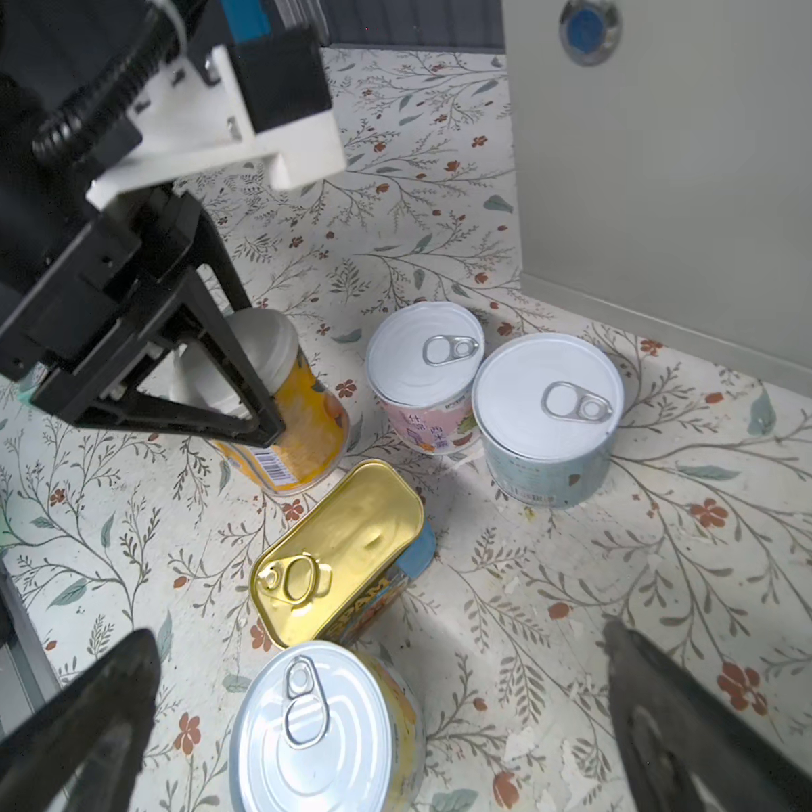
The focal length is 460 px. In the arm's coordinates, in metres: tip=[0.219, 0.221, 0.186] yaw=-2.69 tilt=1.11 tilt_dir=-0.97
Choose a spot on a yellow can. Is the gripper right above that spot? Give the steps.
Yellow can: pixel (322, 731)
Going straight down, the gripper lands at: (479, 705)
Offset right in the picture ≈ -0.060 m
Offset up in the picture ≈ -0.010 m
Picture right, in the arm's axes = (cos(yaw), sin(yaw)) = (cos(-2.69), sin(-2.69)) = (-0.900, -0.436)
Picture up, in the arm's axes = (-sin(yaw), cos(yaw)) = (0.436, -0.900)
Move = offset right × picture right + offset up × picture up = -0.060 × (-0.900, -0.436) + (-0.010) × (0.436, -0.900) = (0.050, 0.035) m
Target = tip + move = (0.219, 0.221) + (0.050, 0.035) = (0.269, 0.256) m
Length of the move = √(0.050² + 0.035²) = 0.061 m
Lined up (within 0.02 m)? 0.061 ≥ 0.02, so no
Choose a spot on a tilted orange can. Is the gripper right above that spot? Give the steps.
Tilted orange can: pixel (302, 428)
Going straight down, the gripper lands at: (479, 705)
Offset right in the picture ≈ -0.061 m
Offset up in the picture ≈ 0.103 m
Picture right, in the arm's axes = (cos(yaw), sin(yaw)) = (cos(-2.69), sin(-2.69)) = (-0.900, -0.436)
Picture up, in the arm's axes = (-sin(yaw), cos(yaw)) = (0.436, -0.900)
Move = offset right × picture right + offset up × picture up = -0.061 × (-0.900, -0.436) + 0.103 × (0.436, -0.900) = (0.100, -0.066) m
Target = tip + move = (0.219, 0.221) + (0.100, -0.066) = (0.319, 0.155) m
Length of the move = √(0.100² + (-0.066)²) = 0.120 m
Lined up (within 0.02 m)? 0.120 ≥ 0.02, so no
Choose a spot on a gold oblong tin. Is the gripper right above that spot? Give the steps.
Gold oblong tin: pixel (335, 555)
Going straight down, the gripper lands at: (479, 705)
Offset right in the picture ≈ -0.063 m
Offset up in the picture ≈ 0.063 m
Picture right, in the arm's axes = (cos(yaw), sin(yaw)) = (cos(-2.69), sin(-2.69)) = (-0.900, -0.436)
Picture up, in the arm's axes = (-sin(yaw), cos(yaw)) = (0.436, -0.900)
Move = offset right × picture right + offset up × picture up = -0.063 × (-0.900, -0.436) + 0.063 × (0.436, -0.900) = (0.084, -0.029) m
Target = tip + move = (0.219, 0.221) + (0.084, -0.029) = (0.303, 0.192) m
Length of the move = √(0.084² + (-0.029)²) = 0.089 m
Lined up (within 0.02 m)? 0.089 ≥ 0.02, so no
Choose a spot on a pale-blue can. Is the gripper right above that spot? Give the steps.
Pale-blue can: pixel (547, 421)
Going straight down, the gripper lands at: (479, 705)
Offset right in the picture ≈ 0.055 m
Offset up in the picture ≈ 0.110 m
Picture right, in the arm's axes = (cos(yaw), sin(yaw)) = (cos(-2.69), sin(-2.69)) = (-0.900, -0.436)
Picture up, in the arm's axes = (-sin(yaw), cos(yaw)) = (0.436, -0.900)
Move = offset right × picture right + offset up × picture up = 0.055 × (-0.900, -0.436) + 0.110 × (0.436, -0.900) = (-0.002, -0.123) m
Target = tip + move = (0.219, 0.221) + (-0.002, -0.123) = (0.217, 0.098) m
Length of the move = √((-0.002)² + (-0.123)²) = 0.123 m
Lined up (within 0.02 m)? 0.123 ≥ 0.02, so no
